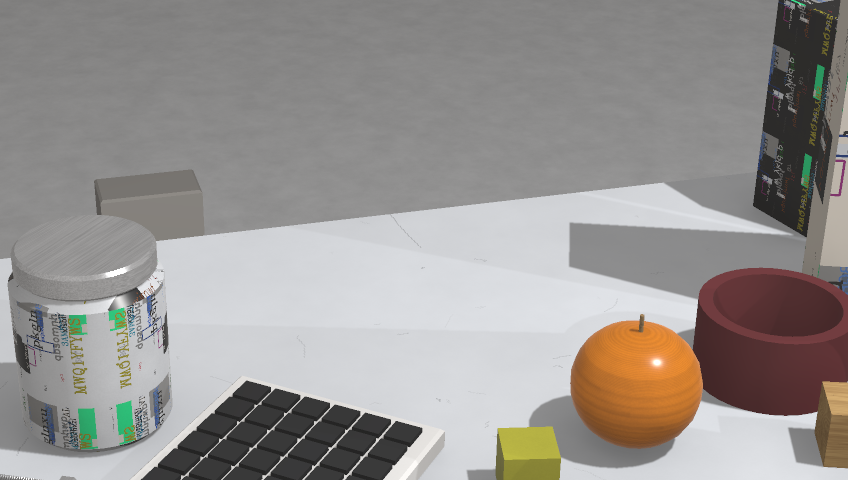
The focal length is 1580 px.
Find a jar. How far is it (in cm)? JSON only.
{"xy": [90, 332], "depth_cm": 82.7}
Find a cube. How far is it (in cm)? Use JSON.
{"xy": [527, 454], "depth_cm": 82.2}
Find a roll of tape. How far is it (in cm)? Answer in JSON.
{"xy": [767, 359], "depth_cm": 89.9}
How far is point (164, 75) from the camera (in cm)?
357.5
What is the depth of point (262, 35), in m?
3.828
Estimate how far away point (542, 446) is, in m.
0.828
